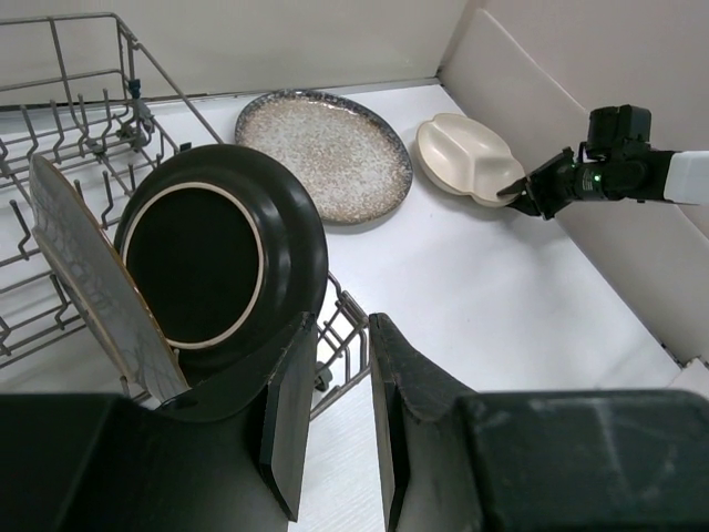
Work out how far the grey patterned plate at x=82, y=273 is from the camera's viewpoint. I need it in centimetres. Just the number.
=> 26
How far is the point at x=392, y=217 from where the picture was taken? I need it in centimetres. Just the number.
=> 66
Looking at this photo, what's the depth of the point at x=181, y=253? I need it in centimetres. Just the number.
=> 36
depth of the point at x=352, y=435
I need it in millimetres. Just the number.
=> 469
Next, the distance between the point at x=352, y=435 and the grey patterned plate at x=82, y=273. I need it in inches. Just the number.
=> 12
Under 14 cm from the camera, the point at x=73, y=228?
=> No.
